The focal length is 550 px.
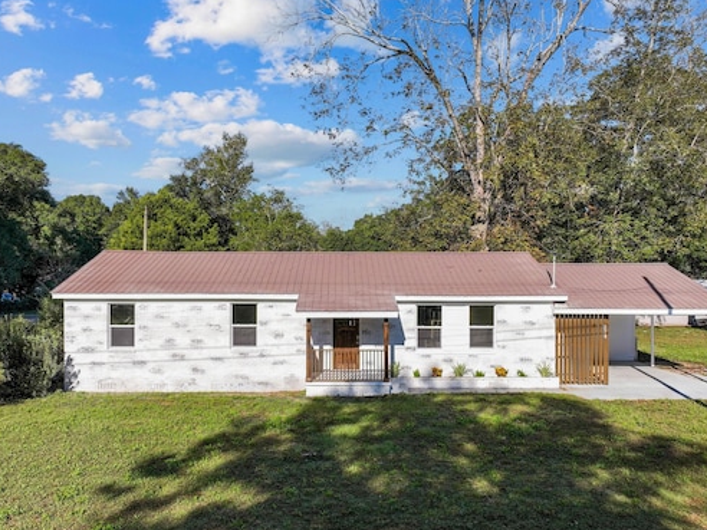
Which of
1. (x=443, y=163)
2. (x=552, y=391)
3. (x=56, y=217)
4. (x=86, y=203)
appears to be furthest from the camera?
(x=86, y=203)

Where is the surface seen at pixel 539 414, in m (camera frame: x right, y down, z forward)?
(4.01, 3.23, 11.77)

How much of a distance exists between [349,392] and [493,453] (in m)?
5.28

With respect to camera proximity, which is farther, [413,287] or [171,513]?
[413,287]

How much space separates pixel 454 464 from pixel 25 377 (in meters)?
10.8

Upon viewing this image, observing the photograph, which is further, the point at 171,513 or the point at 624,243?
the point at 624,243

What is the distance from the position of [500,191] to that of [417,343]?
13584 millimetres

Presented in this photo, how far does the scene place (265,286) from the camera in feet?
48.3

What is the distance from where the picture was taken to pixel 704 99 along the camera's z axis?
28865 millimetres

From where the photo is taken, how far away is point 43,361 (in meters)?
13.6

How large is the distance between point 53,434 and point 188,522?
528 cm

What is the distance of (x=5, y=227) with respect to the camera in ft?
121

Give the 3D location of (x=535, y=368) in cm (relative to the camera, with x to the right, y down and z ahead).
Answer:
(487, 279, 1469)

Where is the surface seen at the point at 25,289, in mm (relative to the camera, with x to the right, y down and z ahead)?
(-27383, 2062, 45314)

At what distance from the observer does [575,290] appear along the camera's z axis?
52.4 feet

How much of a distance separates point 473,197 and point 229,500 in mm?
20674

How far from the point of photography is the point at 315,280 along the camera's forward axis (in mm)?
15473

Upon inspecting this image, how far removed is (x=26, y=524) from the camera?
6.19 m

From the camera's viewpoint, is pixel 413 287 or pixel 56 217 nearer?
pixel 413 287

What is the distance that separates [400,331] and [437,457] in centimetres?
600

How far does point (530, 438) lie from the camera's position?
993 cm

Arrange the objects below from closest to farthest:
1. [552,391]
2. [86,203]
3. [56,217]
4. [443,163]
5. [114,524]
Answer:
[114,524] → [552,391] → [443,163] → [56,217] → [86,203]

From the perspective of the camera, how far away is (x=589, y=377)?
48.8ft
